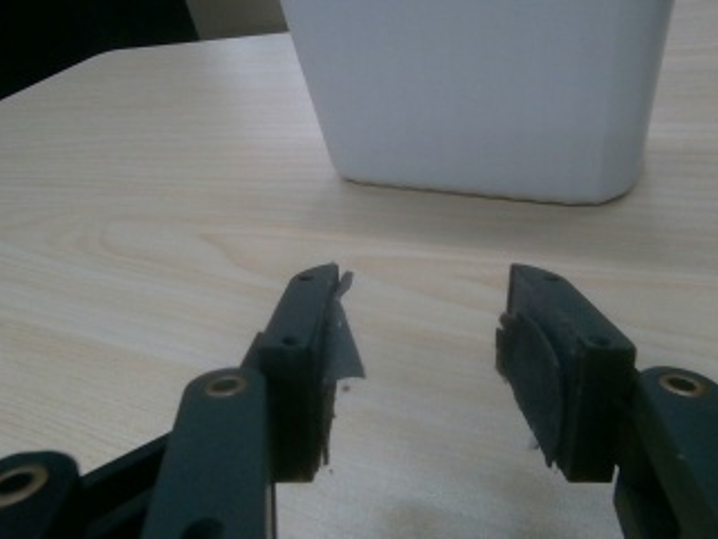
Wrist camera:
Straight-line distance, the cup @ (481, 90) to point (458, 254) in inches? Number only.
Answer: 2.4
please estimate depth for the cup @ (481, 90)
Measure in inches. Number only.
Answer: 7.1
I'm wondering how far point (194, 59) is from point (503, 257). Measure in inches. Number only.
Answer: 17.1
